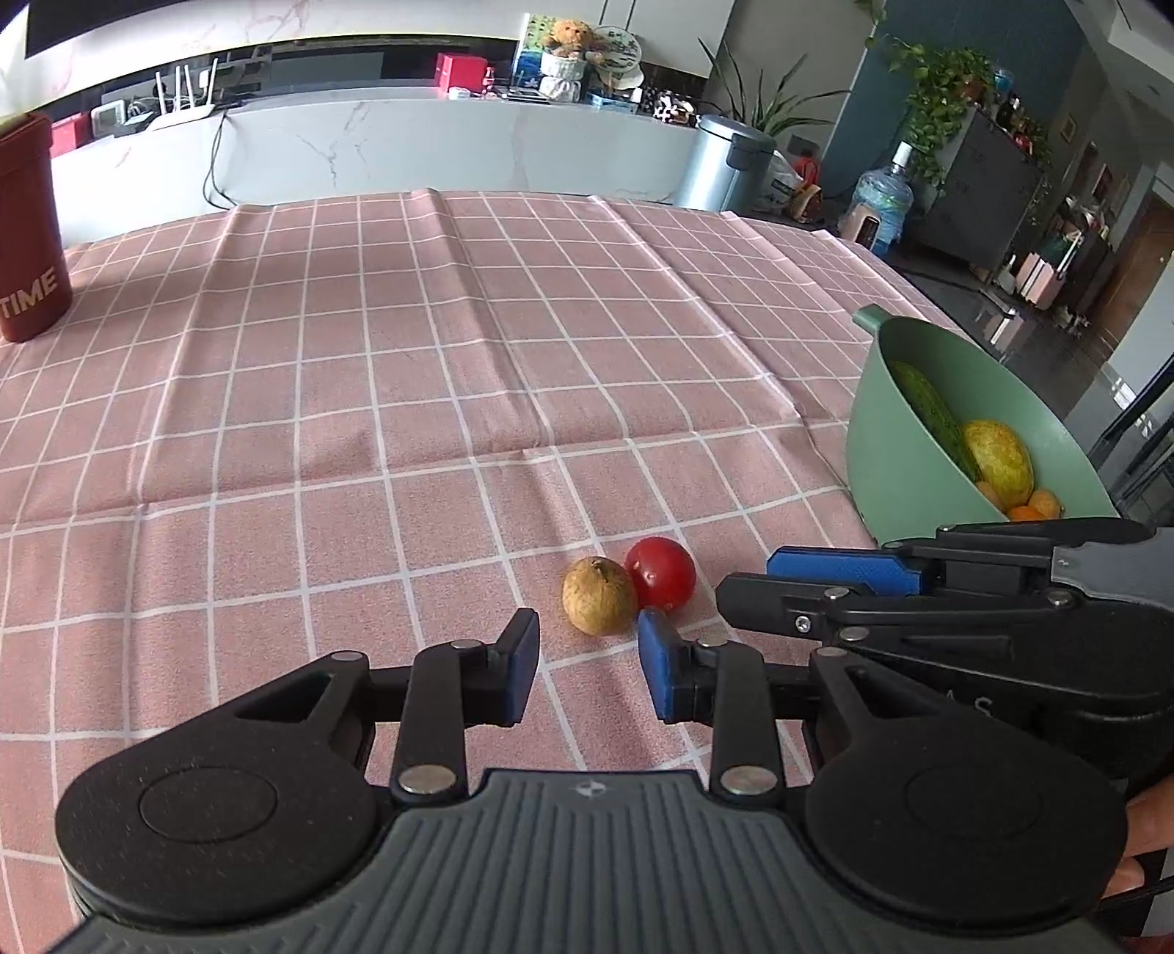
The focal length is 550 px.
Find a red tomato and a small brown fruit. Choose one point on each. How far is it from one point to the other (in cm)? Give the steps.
Red tomato: at (662, 573), depth ≈ 19.6 cm
Small brown fruit: at (599, 595), depth ≈ 18.4 cm
Offset across the image ≈ 2.4 cm
Depth offset = 19.6 − 18.4 = 1.2 cm
Straight-line distance = √(offset across the image² + depth offset²) = √(2.4² + 1.2²) = 2.7 cm
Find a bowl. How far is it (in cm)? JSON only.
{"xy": [881, 441], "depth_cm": 22.7}
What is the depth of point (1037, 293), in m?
2.869
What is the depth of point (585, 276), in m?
0.381
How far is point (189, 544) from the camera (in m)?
0.176
